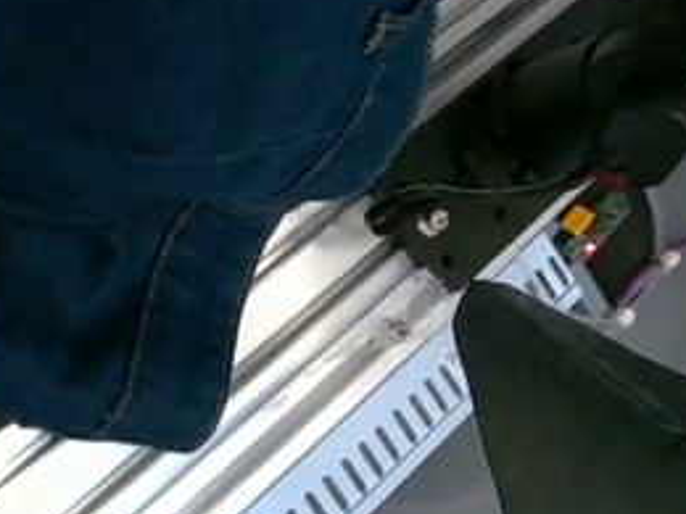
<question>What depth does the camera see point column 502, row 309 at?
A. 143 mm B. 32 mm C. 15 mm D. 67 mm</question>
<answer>A.</answer>
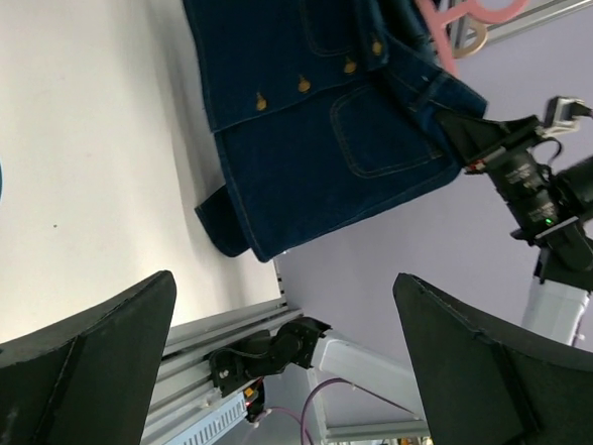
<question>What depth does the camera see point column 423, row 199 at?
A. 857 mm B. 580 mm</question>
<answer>A.</answer>
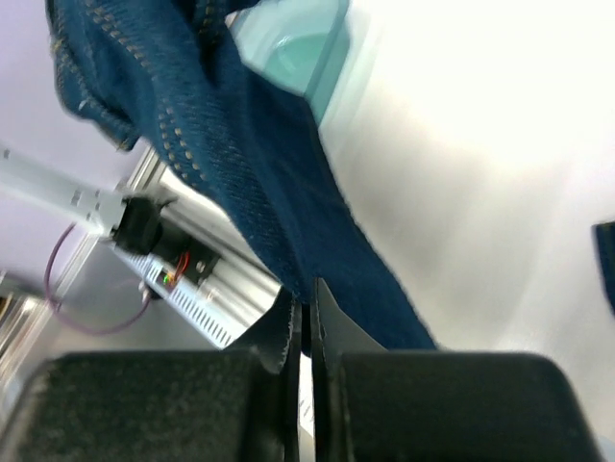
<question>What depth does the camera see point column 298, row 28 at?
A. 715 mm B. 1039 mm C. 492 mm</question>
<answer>A.</answer>
